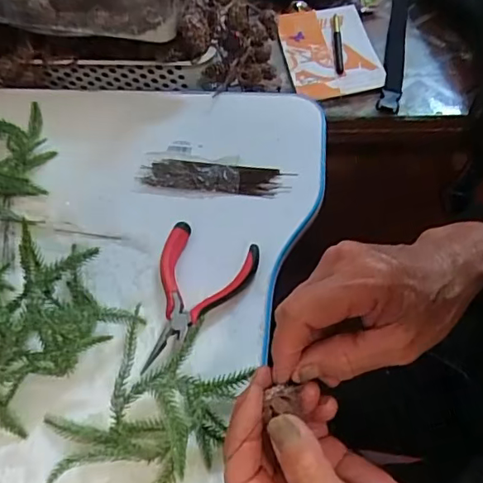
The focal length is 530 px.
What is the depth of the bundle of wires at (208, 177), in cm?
50.2
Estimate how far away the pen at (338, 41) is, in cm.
76.8
